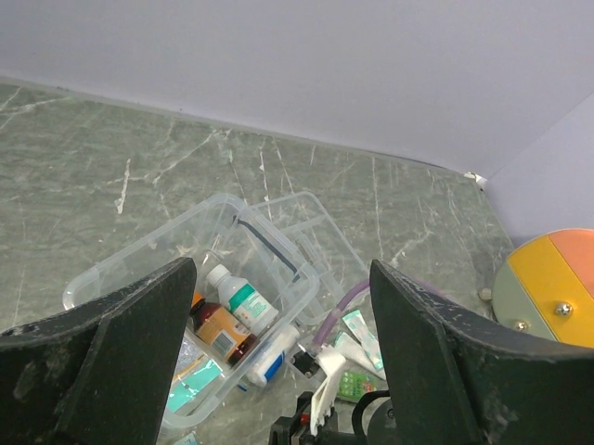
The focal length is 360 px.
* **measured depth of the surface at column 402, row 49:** 63.4 cm
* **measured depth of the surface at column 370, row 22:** 58.6 cm
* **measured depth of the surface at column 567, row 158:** 80.6 cm
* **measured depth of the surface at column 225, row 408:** 41.4 cm
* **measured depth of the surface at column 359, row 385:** 47.0 cm
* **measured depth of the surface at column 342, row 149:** 79.0 cm
